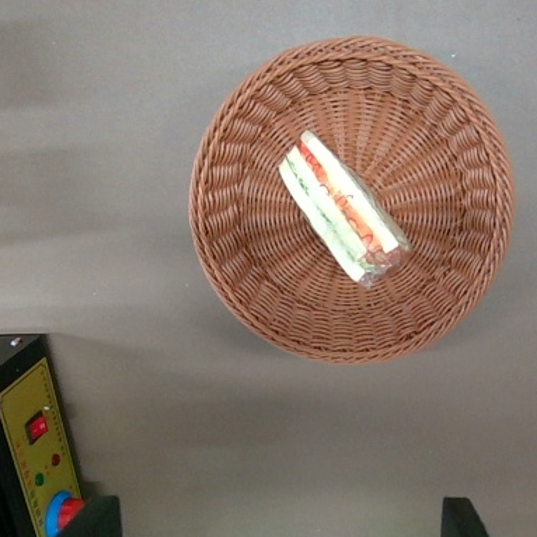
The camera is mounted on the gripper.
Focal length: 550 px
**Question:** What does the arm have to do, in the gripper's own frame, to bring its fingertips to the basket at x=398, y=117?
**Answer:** 81 millimetres right, 190 millimetres up, 370 millimetres forward.

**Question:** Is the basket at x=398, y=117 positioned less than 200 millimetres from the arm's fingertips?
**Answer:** No.

